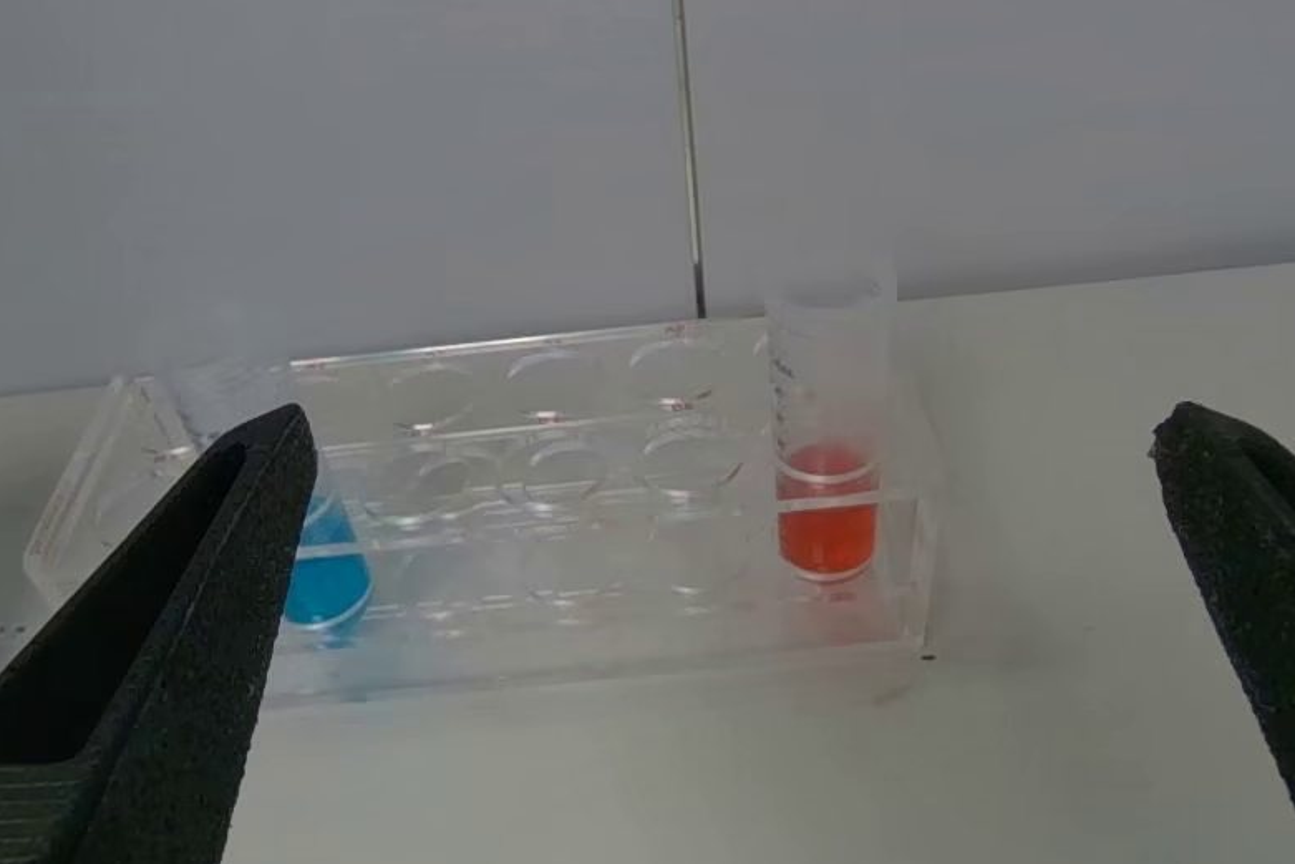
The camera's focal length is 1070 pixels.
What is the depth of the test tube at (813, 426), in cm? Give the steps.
Real span ≈ 2.9 cm
Edges: (773, 426), (886, 426)
Span in pixels = 886 - 773 = 113 px
Depth = focal length · real span / span in pixels = 1070 · 2.9 / 113 = 27.5 cm
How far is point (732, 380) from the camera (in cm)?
41.1
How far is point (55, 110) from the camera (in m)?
0.38
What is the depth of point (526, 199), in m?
0.41
